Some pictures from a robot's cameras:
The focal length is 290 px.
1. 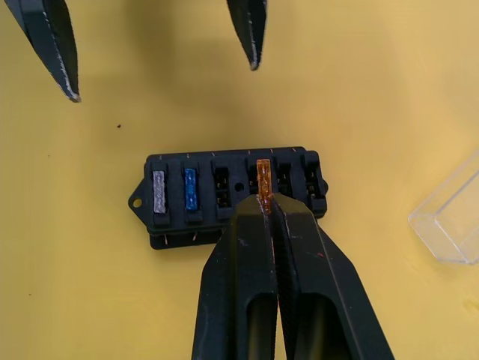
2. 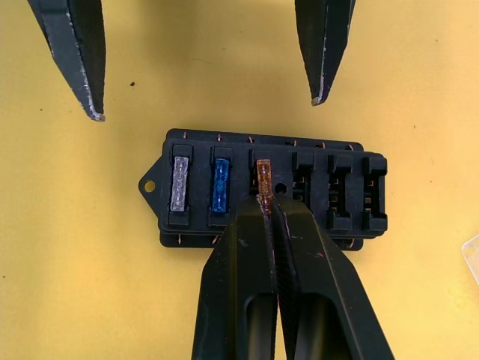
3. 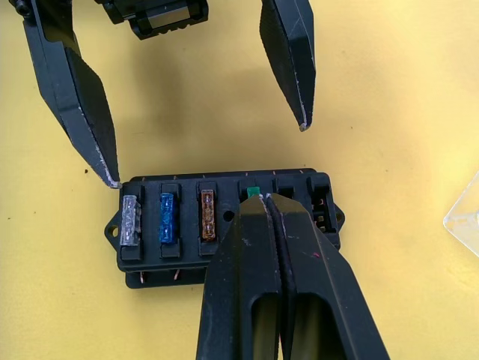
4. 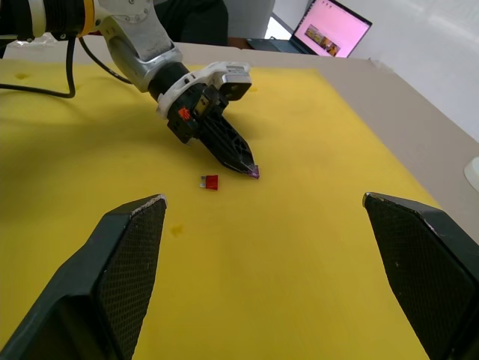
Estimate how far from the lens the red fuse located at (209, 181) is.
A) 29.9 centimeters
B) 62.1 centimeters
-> A
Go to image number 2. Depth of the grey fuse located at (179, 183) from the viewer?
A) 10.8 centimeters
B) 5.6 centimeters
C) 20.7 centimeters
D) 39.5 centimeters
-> A
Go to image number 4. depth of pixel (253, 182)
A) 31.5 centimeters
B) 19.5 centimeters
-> A
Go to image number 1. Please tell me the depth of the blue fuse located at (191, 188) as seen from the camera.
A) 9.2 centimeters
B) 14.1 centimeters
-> B
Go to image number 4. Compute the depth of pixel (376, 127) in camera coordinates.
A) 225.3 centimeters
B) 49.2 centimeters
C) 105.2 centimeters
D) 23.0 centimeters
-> B
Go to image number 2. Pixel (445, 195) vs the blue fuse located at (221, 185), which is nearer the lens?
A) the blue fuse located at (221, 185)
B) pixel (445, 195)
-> A
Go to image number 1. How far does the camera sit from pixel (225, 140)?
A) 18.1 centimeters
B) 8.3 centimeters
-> A
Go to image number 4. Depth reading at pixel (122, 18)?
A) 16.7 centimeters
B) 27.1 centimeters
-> B
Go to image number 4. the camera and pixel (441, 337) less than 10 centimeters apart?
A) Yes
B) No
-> A
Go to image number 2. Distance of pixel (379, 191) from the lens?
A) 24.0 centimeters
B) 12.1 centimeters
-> B
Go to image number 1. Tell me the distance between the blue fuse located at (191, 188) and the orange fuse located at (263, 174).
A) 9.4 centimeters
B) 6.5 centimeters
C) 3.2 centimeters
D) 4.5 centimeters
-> D
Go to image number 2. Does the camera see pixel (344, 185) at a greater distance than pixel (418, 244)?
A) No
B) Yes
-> A
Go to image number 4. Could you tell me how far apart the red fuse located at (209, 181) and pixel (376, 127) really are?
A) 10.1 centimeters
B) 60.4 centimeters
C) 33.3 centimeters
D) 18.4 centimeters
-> C
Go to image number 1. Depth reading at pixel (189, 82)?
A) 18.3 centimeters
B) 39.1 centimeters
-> A
